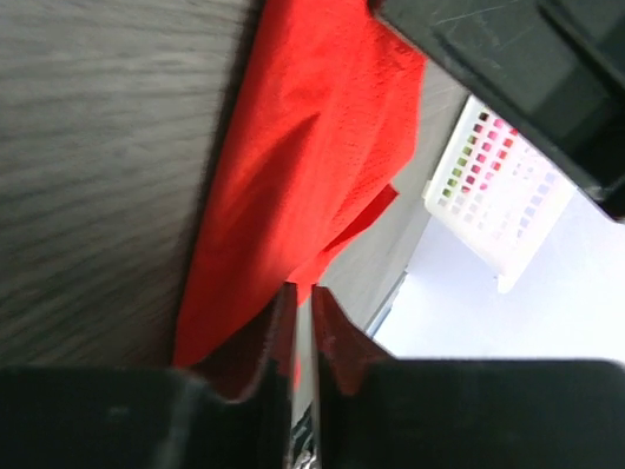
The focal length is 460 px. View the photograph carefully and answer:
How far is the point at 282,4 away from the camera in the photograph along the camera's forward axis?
0.081 m

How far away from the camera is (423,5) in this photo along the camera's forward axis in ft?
0.335

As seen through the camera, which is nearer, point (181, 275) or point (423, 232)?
point (181, 275)

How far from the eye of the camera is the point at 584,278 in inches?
26.14

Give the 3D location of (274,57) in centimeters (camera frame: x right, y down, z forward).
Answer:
(-0.7, -3.3, 8.5)

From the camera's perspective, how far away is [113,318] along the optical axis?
8.6cm

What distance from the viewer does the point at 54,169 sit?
0.059 metres

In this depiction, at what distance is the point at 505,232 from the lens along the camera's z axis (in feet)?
1.291

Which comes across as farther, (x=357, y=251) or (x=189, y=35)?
(x=357, y=251)

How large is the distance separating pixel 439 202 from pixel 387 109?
0.306 m

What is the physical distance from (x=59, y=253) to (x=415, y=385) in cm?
5.6

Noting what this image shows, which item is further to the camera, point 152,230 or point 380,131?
point 380,131

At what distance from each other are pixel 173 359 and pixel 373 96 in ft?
0.282

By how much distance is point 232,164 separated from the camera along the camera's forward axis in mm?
92

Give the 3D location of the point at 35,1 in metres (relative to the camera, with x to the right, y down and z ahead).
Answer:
(-0.029, -0.024, 0.048)

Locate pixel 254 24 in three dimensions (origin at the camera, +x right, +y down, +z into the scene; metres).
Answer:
(-0.011, -0.038, 0.083)

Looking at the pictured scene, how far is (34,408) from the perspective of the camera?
0.032 m

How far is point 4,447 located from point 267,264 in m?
0.080

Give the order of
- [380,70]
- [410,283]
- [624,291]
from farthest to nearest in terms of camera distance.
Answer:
[410,283], [624,291], [380,70]

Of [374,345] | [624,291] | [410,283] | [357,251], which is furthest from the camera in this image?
[410,283]

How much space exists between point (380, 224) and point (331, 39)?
21.6cm

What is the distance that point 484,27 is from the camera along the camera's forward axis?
0.350 ft

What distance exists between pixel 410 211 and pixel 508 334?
1.386ft
